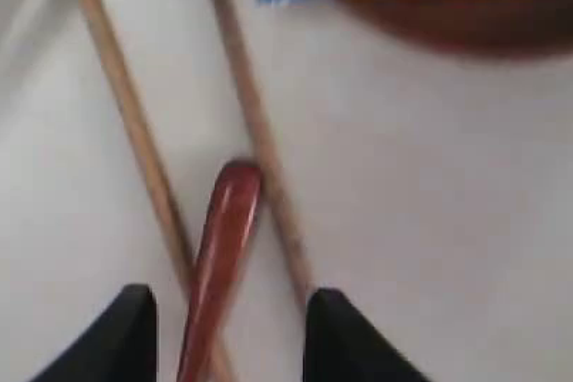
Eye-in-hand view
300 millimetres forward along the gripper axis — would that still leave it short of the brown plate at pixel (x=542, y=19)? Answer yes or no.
no
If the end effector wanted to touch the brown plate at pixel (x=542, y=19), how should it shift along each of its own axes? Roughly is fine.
right by 10 centimetres, up by 4 centimetres, forward by 12 centimetres
